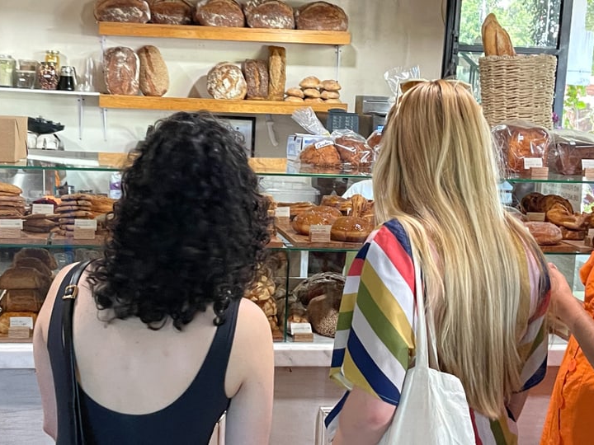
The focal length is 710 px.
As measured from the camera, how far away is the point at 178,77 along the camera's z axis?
444cm

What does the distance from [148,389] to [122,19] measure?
3.49 m

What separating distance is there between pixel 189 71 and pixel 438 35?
164cm

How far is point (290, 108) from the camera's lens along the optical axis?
167 inches

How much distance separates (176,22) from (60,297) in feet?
11.1

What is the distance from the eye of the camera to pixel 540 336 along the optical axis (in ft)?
4.26

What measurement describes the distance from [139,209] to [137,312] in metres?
0.15

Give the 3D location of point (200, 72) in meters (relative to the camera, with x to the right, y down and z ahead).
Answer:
(-0.60, -0.95, 4.46)

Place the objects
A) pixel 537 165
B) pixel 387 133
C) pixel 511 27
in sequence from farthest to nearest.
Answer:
1. pixel 511 27
2. pixel 537 165
3. pixel 387 133

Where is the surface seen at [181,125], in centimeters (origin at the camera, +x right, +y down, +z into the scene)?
(-17, -15, 106)

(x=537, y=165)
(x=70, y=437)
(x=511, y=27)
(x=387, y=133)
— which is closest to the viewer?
(x=70, y=437)

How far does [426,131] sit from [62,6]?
12.1 ft

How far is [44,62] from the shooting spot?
13.6 feet

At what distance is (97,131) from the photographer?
14.5 feet

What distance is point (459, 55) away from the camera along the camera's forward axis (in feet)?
13.6

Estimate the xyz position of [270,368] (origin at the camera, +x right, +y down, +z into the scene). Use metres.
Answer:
(-0.04, 0.23, 1.11)

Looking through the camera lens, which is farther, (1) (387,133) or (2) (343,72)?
(2) (343,72)

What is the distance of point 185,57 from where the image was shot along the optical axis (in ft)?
14.6

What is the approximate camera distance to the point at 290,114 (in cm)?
432

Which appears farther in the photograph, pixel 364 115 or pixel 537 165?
pixel 364 115

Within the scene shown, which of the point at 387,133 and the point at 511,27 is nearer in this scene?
the point at 387,133

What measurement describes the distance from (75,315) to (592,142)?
5.55 ft

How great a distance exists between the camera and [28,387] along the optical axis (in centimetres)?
184
